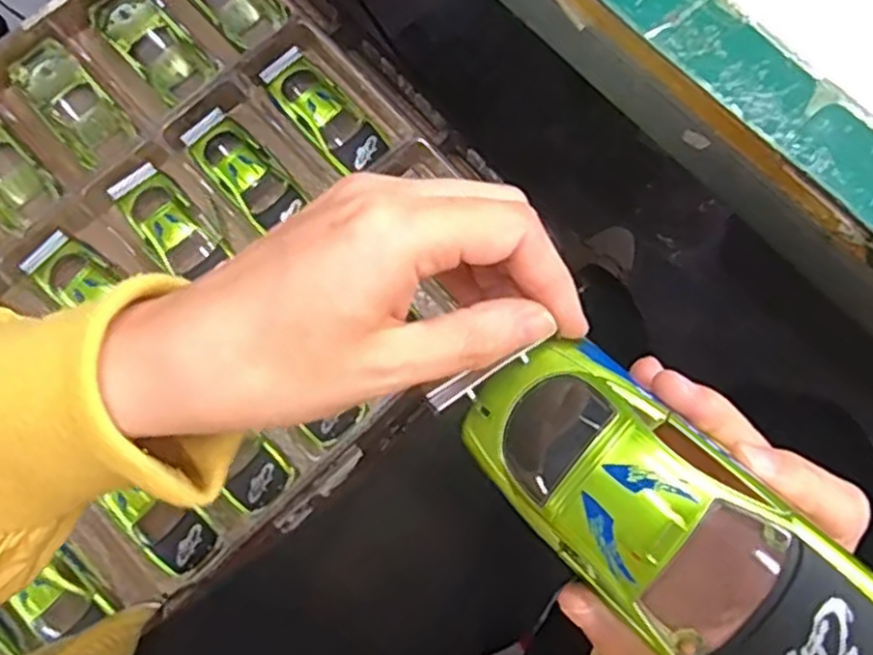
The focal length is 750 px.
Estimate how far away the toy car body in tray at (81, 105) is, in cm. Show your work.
Edges: (27, 52), (116, 154)
Real size ≈ 11.9 cm
Size in pixels = √((116 − 27)² + (154 − 52)²) = 135 px
Depth = focal length × real size ÷ size in pixels = 750 × 11.9 ÷ 135 = 66.1 cm
